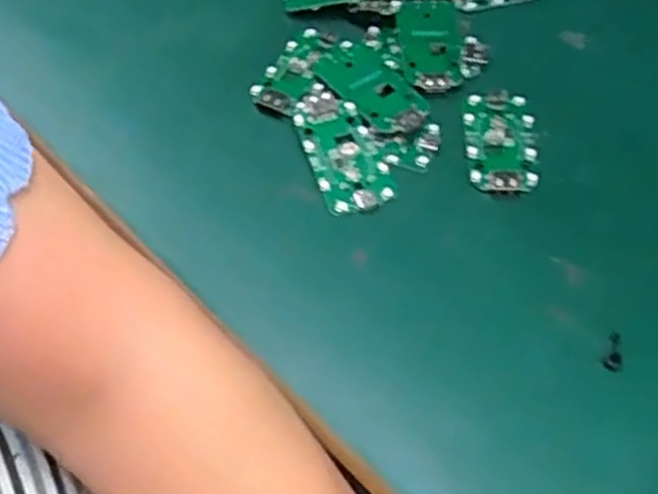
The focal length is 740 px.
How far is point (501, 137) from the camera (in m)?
0.337
